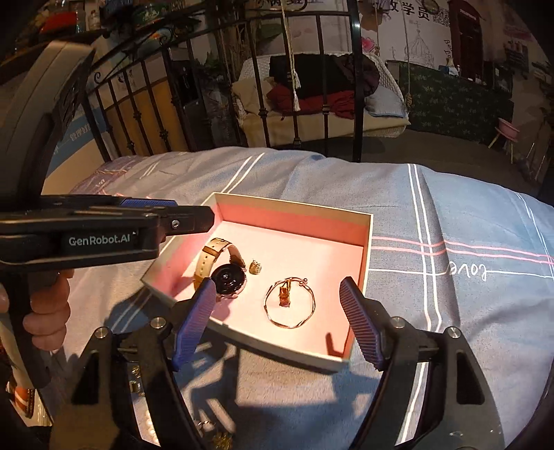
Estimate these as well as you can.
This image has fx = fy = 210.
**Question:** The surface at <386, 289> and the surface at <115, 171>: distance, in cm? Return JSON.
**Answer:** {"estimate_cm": 80}

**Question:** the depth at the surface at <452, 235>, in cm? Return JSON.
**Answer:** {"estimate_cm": 21}

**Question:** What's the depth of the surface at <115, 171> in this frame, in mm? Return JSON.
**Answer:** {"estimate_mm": 561}

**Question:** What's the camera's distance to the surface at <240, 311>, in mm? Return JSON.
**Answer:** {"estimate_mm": 197}

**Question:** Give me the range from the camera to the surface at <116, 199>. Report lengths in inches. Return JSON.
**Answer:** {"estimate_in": 5}

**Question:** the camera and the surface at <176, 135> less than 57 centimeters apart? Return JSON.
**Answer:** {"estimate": false}

